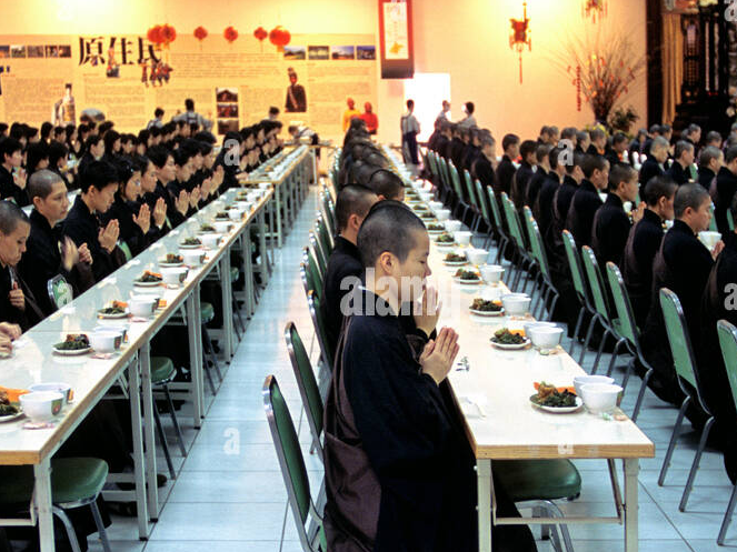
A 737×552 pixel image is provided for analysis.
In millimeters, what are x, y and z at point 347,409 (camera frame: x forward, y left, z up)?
(3617, 61, -385)

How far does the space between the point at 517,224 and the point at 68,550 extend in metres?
5.90

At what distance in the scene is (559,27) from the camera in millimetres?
22721

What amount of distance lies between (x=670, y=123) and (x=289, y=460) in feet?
64.5

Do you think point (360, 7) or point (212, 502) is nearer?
point (212, 502)

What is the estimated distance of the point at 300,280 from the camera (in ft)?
39.1

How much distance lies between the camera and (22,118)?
22.5 m

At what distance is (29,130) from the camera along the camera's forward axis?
48.3 feet

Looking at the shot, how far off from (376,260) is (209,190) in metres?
8.50

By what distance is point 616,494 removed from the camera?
4.41 metres

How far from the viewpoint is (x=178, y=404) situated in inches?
283

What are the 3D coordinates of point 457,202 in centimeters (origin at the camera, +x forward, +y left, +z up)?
(1504, -106, 87)

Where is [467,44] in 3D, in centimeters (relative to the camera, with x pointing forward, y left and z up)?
(2279, -178, 413)

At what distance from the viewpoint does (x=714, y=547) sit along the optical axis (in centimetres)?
479

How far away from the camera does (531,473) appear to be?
4.07 meters

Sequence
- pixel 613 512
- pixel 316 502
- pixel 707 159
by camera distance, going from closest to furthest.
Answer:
pixel 316 502
pixel 613 512
pixel 707 159

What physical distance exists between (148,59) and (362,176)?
16.1 metres

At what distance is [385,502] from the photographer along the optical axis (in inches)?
137

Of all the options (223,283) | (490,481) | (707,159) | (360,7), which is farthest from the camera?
(360,7)

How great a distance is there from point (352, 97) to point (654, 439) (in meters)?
17.0

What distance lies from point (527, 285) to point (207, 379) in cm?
345

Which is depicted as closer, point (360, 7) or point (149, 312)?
point (149, 312)

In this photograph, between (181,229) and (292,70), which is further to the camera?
(292,70)
